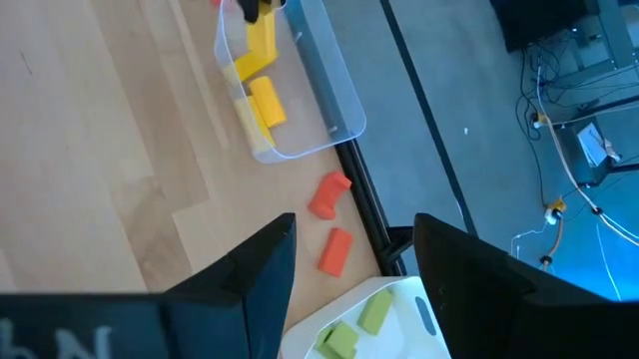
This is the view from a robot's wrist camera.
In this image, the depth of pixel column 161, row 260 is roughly 13.8 inches.
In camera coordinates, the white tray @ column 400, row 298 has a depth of 18.0 inches.
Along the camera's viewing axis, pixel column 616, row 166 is 103.1 inches out.
